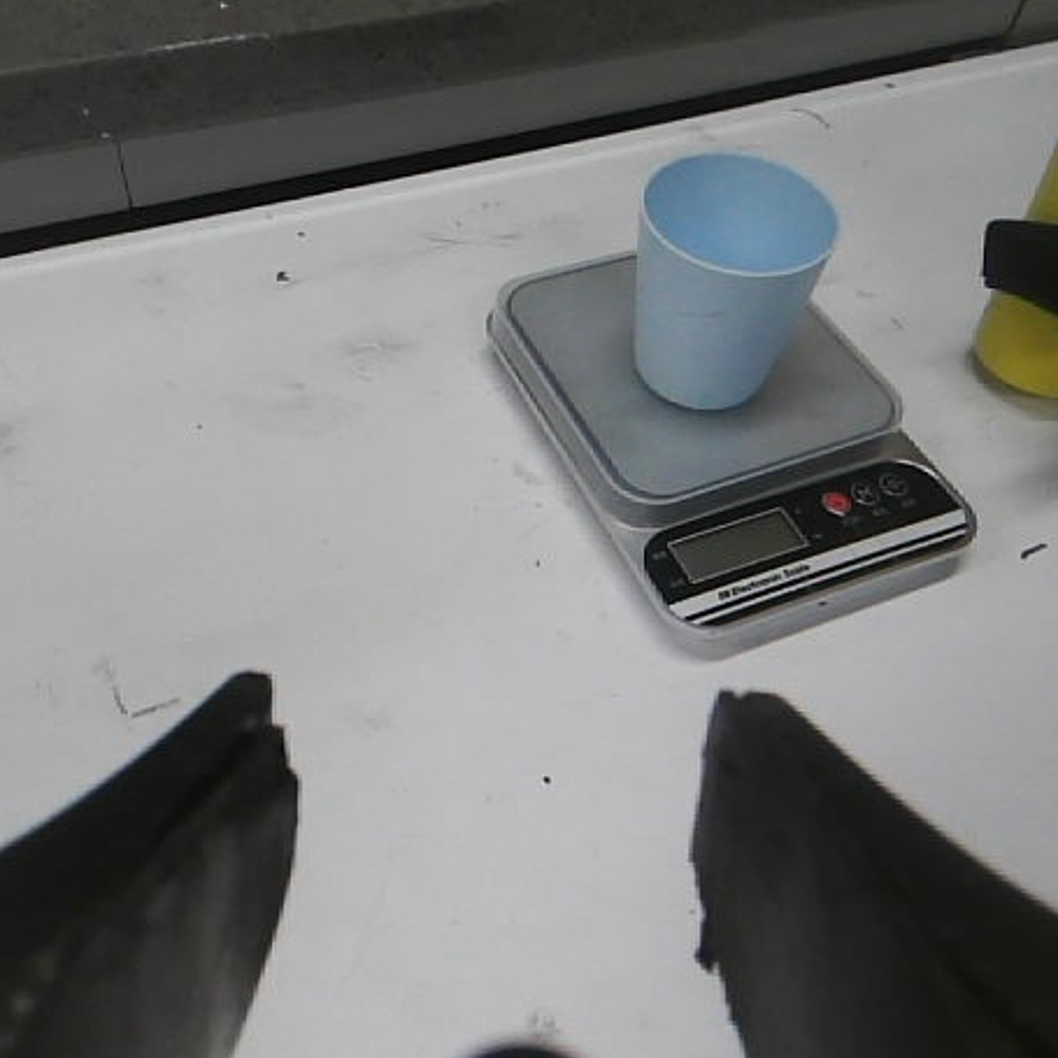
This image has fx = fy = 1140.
Input: To be horizontally centred in the wrist-camera photo, does the cup need to move right or left?
Output: Left
Input: Is the 4 centimetres finger gap too small to fit the cup? (yes/no)
Output: Yes
Input: what's the camera-frame offset from the scale at x=763, y=517 to the cup at x=738, y=231 (left/right, up/down, forward/back)?
Output: Left: 1.0 centimetres, up: 11.6 centimetres, forward: 0.2 centimetres
